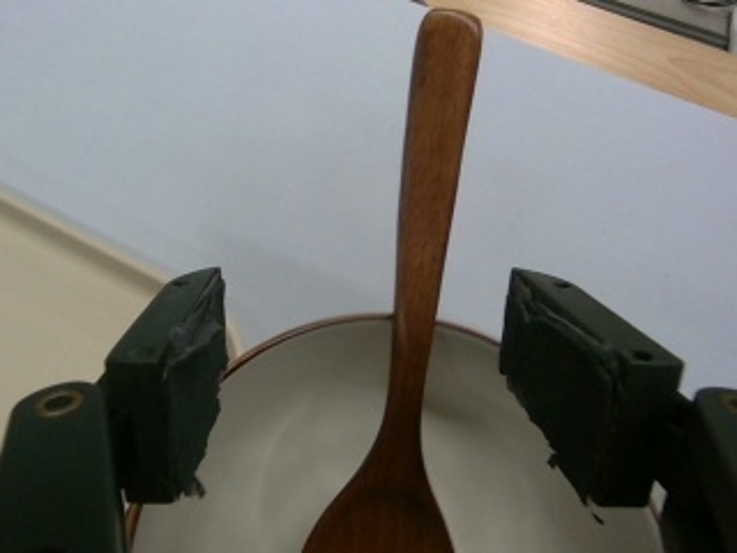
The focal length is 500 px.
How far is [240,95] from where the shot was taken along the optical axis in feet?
0.84

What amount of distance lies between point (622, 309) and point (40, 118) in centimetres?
28.8

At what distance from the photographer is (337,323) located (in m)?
0.11

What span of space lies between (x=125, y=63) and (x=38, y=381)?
17.4 cm

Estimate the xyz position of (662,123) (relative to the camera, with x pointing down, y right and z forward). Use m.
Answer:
(-0.084, 0.160, 0.289)

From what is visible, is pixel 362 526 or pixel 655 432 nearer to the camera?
pixel 655 432

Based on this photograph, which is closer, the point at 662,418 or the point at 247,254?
the point at 662,418

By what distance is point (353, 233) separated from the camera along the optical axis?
22.8cm

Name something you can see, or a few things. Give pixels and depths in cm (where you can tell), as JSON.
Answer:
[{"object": "bowl", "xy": [295, 459]}, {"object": "spoon", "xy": [418, 300], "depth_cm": 10.1}]

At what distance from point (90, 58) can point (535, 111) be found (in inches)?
9.51

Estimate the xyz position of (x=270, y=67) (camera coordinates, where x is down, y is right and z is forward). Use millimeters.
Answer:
(-114, -54, 269)

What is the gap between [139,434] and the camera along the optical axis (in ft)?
0.21

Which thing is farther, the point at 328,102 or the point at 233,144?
the point at 328,102

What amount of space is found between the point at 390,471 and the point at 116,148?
20.5 cm

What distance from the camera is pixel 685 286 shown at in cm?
24.2

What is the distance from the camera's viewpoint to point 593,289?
0.23m

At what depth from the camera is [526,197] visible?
0.830 ft

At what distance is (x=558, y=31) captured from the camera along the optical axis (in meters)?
0.35
